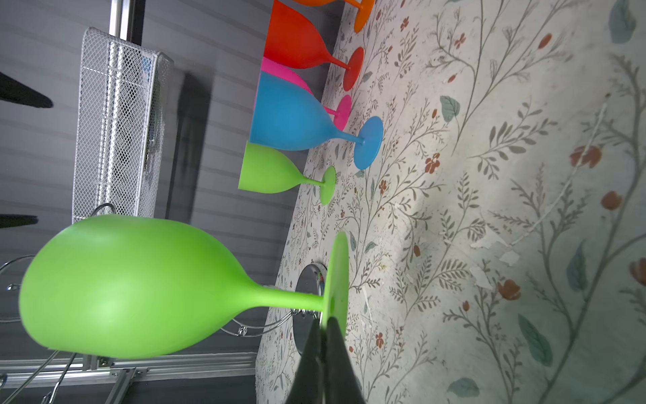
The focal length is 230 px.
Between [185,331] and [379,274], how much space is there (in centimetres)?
20.6

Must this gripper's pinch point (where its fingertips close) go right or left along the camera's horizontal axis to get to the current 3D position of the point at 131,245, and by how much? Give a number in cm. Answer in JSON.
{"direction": "left", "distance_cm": 8.6}

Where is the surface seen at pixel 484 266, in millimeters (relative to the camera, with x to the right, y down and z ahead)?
(113, 42, 159)

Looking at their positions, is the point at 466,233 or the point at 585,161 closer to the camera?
the point at 585,161

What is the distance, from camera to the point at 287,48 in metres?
0.371

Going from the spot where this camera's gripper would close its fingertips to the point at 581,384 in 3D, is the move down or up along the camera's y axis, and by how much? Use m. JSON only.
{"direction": "down", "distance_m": 0.032}

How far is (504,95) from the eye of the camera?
0.551 feet

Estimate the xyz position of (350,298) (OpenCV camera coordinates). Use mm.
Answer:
(37, 122, 308)

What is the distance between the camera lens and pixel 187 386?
2.295 ft

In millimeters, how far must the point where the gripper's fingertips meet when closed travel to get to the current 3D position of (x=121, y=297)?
85

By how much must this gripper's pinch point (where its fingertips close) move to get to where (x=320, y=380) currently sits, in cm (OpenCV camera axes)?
(0.0, -0.3, -2.9)

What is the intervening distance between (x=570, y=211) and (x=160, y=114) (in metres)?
0.634

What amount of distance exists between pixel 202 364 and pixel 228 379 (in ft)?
0.330

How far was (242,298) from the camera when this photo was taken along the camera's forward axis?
11.1cm

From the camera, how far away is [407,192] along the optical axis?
0.244m

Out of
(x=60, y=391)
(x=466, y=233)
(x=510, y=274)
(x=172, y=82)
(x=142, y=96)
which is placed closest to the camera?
(x=510, y=274)

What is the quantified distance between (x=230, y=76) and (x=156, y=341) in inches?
24.08

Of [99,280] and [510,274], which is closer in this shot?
[99,280]

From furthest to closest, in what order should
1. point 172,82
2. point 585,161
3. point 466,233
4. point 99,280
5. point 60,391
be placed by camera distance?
1. point 60,391
2. point 172,82
3. point 466,233
4. point 585,161
5. point 99,280

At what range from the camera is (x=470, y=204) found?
177 millimetres

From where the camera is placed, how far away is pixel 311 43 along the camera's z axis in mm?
382

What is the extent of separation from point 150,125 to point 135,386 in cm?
70.7

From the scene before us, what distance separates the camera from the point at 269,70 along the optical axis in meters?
0.365

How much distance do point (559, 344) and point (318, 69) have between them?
2.203 feet

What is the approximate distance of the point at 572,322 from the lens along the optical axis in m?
0.116

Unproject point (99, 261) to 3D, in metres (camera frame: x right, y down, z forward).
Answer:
(-0.097, 0.024, 0.098)

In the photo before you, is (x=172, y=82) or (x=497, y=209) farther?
(x=172, y=82)
